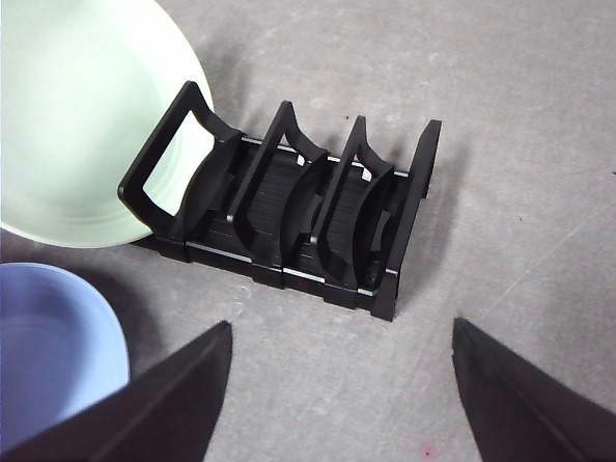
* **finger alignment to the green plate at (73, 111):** 19.0 cm to the left, then 2.5 cm up
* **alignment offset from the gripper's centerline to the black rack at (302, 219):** 2.9 cm to the left, then 5.4 cm down
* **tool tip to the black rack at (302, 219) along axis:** 22.9 cm
